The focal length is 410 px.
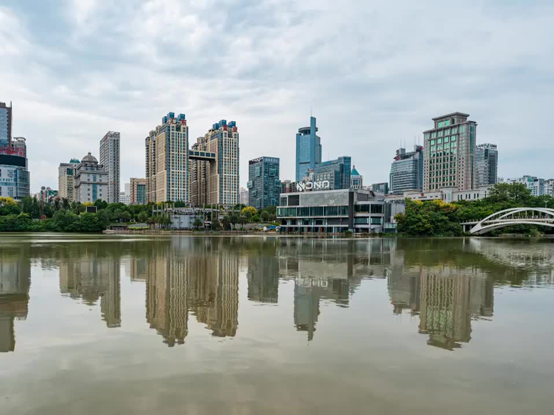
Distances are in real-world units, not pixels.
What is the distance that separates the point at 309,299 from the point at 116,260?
1919 cm

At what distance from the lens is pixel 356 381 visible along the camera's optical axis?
353 inches

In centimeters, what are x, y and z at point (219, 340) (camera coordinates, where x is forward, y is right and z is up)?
(1160, -167, -384)

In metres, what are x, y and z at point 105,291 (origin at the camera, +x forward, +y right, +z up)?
(18.34, -8.03, -3.94)

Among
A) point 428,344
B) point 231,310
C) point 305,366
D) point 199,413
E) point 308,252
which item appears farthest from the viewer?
point 308,252

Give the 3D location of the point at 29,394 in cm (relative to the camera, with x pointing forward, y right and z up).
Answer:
(761, -488, -371)

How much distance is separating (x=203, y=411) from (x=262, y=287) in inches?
519

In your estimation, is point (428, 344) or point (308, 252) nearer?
point (428, 344)

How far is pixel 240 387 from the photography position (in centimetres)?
842

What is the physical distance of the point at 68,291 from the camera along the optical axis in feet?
59.1

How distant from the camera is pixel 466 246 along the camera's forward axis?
2282 inches

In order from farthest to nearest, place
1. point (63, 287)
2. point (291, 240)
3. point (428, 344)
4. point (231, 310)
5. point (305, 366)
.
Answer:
point (291, 240), point (63, 287), point (231, 310), point (428, 344), point (305, 366)

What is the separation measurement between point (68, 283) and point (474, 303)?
1905cm

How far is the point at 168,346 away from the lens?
35.6 feet

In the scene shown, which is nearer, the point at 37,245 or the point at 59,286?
the point at 59,286

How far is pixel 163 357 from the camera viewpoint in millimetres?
9997

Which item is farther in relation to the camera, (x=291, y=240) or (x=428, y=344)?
(x=291, y=240)

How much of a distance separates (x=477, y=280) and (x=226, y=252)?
24609mm

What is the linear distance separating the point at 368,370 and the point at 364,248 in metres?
44.1

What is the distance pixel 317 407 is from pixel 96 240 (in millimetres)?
64022

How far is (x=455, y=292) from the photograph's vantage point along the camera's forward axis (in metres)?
20.0

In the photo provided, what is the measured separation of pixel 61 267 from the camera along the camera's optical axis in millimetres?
26462

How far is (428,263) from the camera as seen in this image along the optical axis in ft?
109
